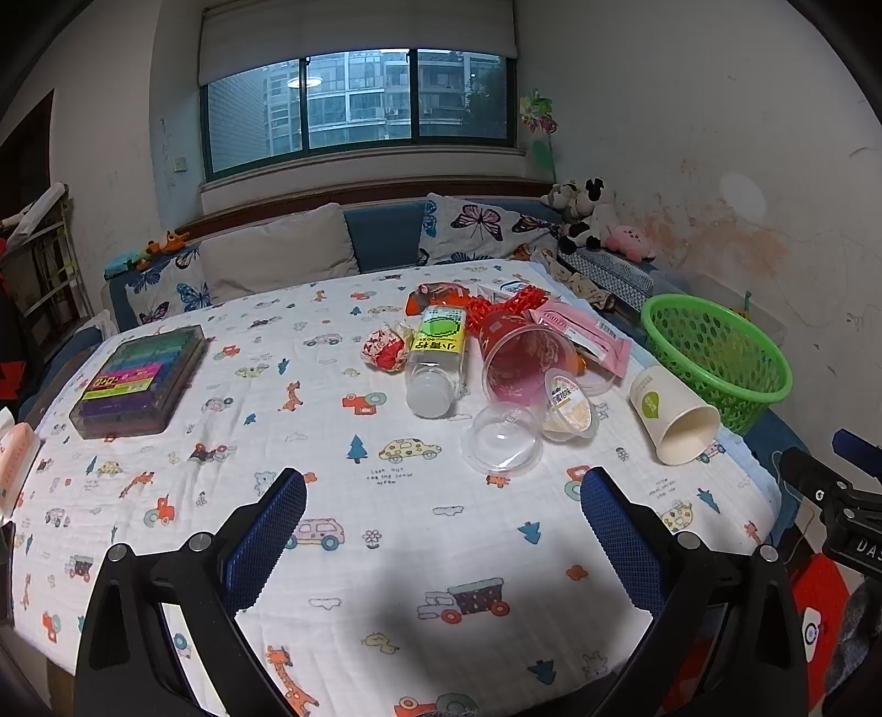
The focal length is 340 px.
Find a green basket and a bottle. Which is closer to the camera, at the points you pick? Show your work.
Green basket: pixel (703, 342), depth ≈ 47.9 cm
Bottle: pixel (433, 372), depth ≈ 30.9 cm
Comparison: 30.9 < 47.9
Answer: bottle
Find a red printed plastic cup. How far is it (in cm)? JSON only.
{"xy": [519, 349], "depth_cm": 37.8}
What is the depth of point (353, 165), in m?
1.66
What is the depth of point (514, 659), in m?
0.14
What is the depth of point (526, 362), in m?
0.37
